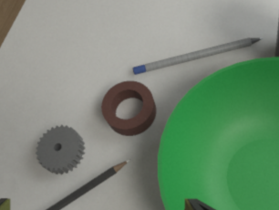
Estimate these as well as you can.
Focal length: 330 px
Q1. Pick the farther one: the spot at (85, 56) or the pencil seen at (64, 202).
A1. the spot at (85, 56)

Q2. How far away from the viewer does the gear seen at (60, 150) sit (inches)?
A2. 12.4 in

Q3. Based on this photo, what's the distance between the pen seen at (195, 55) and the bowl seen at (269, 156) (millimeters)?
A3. 122 mm

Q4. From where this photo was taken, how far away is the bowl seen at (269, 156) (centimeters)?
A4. 28.9 cm

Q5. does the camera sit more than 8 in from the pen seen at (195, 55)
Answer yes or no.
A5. yes

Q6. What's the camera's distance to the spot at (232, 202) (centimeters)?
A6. 27.8 cm

